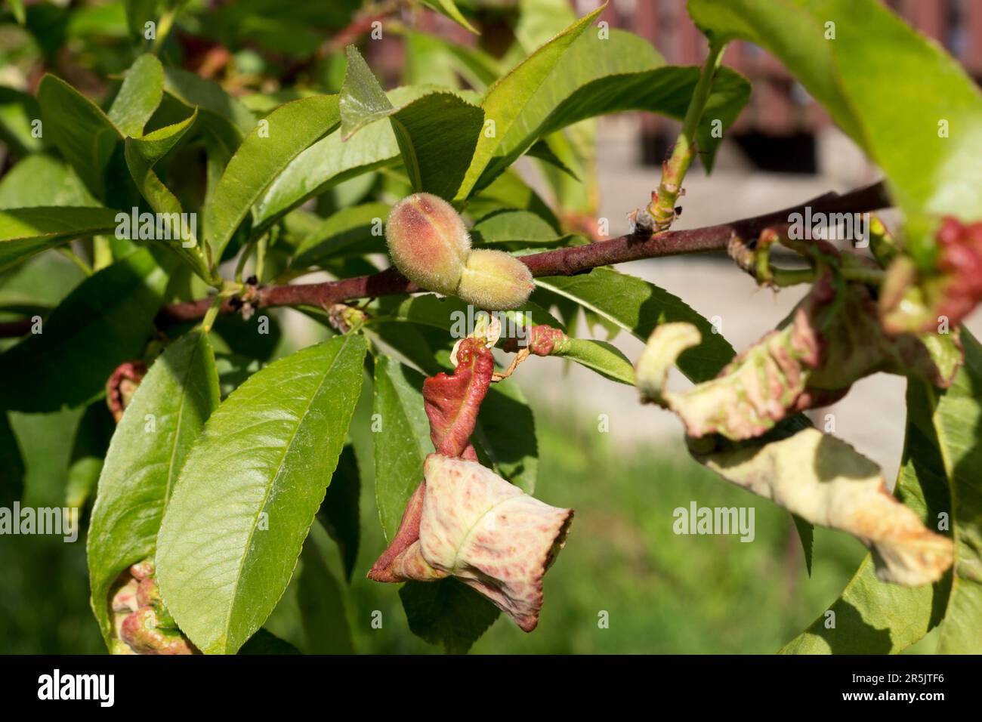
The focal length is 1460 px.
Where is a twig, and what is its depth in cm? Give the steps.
Location: (545, 261)
Opposite edges: (157, 320), (889, 202)
Size in the image = sqrt((889 - 157)**2 + (320 - 202)**2) = 741 px
True size ~ 16.0 cm
Distance = focal length * true size / size in the image = 1460 * 16.0 / 741 = 31.5 cm
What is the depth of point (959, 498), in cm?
30.3
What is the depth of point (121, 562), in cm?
34.5
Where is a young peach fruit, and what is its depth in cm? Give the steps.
Location: (428, 242)
Opposite edges: (408, 196), (451, 294)
Size in the image = sqrt((451 - 408)**2 + (294 - 196)**2) = 107 px
True size ~ 2.3 cm
Distance = focal length * true size / size in the image = 1460 * 2.3 / 107 = 31.4 cm
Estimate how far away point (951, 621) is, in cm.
30.8
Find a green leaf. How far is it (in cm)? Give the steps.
Location: (264, 489)
Opposite edges: (186, 633), (334, 338)
Size in the image = sqrt((334 - 186)**2 + (633 - 338)**2) = 330 px
True size ~ 7.2 cm
Distance = focal length * true size / size in the image = 1460 * 7.2 / 330 = 31.9 cm
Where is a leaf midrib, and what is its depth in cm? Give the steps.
Location: (266, 495)
Opposite edges: (222, 646), (349, 336)
Size in the image = sqrt((349 - 222)**2 + (646 - 336)**2) = 335 px
True size ~ 7.3 cm
Distance = focal length * true size / size in the image = 1460 * 7.3 / 335 = 31.8 cm
